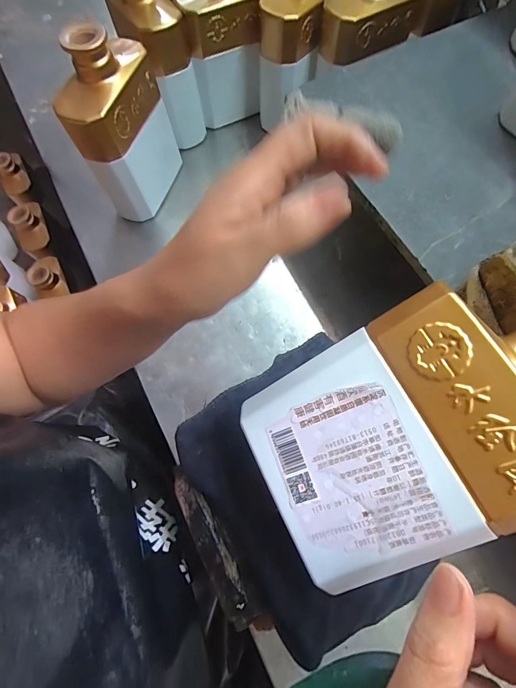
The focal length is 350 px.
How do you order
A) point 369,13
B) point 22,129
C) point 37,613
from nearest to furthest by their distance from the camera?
point 37,613 → point 369,13 → point 22,129

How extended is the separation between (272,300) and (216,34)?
300 mm

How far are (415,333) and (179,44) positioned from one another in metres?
0.41

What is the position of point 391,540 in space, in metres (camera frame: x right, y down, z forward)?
(0.064, 0.092, 0.164)

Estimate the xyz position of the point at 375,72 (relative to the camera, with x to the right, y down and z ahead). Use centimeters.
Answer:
(11.7, -27.0, 32.9)

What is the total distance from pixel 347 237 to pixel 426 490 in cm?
31.2

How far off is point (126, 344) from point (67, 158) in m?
0.38

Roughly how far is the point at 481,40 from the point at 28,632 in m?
0.59

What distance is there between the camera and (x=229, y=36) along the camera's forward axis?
0.38 metres

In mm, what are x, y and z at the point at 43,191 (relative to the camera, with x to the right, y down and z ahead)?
(-452, -325, 743)

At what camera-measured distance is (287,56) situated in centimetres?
38.3

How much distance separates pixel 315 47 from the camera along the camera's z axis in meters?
0.39

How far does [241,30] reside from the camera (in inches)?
15.02

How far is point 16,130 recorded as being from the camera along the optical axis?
117.2cm

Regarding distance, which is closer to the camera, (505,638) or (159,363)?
(505,638)

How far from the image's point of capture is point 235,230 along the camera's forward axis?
0.16 m

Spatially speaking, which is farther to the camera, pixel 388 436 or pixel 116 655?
pixel 116 655

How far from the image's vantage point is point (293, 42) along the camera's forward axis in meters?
0.37

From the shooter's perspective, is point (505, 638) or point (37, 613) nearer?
point (505, 638)

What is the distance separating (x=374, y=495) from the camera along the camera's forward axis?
16.9 cm

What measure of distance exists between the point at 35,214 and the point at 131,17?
40.8 cm

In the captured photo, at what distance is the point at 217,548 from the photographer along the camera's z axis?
238mm

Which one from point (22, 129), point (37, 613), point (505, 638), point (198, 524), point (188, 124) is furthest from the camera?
point (22, 129)
